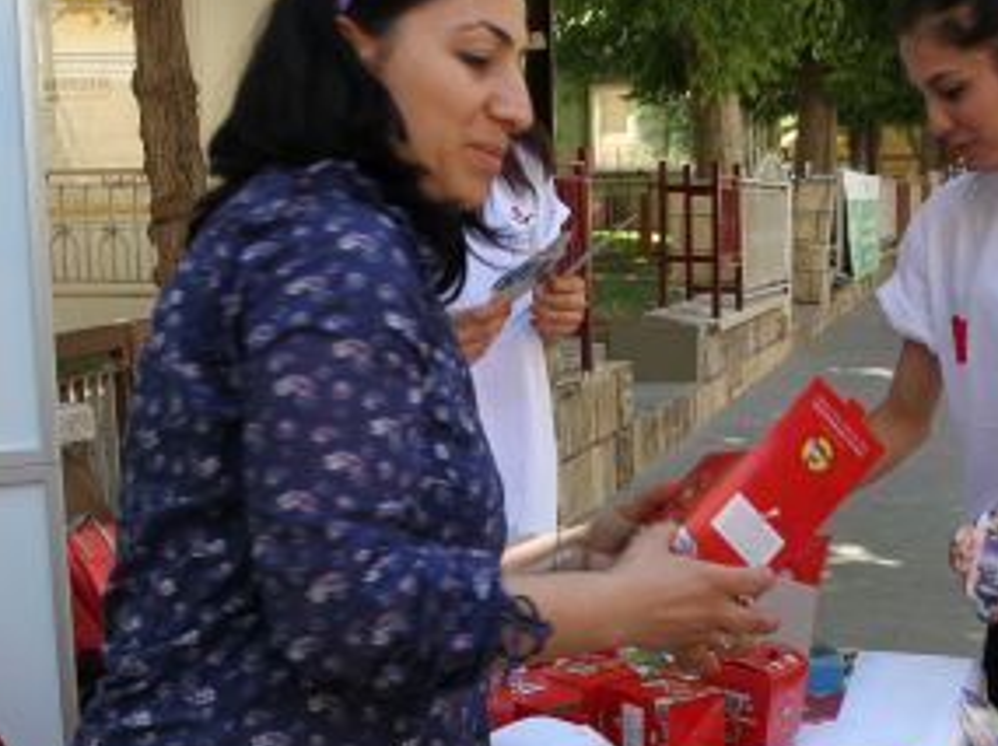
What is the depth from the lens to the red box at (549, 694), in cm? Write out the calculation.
Edges: (487, 700), (587, 690)
Actual span across the view: about 12.4 cm
Span in pixels = sqrt((587 - 487)^2 + (700 - 690)^2) = 100 px
Focal length: about 2150 px
Distance from the camera = focal length * actual span / span in pixels = 2150 * 12.4 / 100 = 266.6 cm
